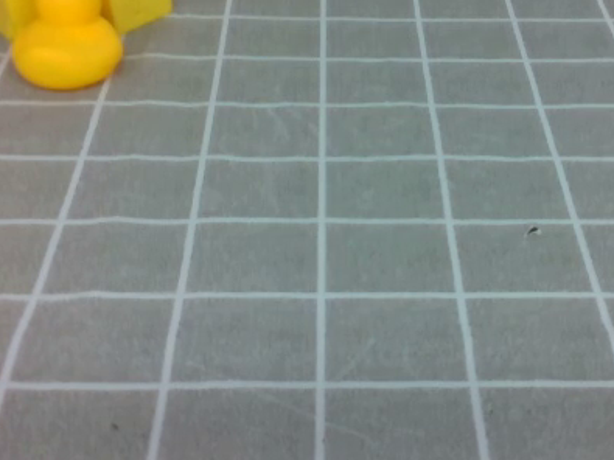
**Question:** Point (491, 80) and point (482, 140): distance, in mm?
**Answer:** 48 mm.

**Question:** Say the depth of point (482, 140). Use mm.
**Answer:** 403 mm.

**Question:** Estimate how far from the lens point (342, 305) is. Use mm.
**Answer:** 330 mm.

**Question:** Is point (136, 324) nearer the camera than point (251, 174), or is it the reverse?
**Answer:** Point (136, 324).

**Question:** How much farther from the viewer is point (491, 80) than point (255, 409), in mm?
**Answer:** 141 mm.

**Question:** Looking at this photo, what's the depth of point (477, 216), in mm?
**Answer:** 366 mm.

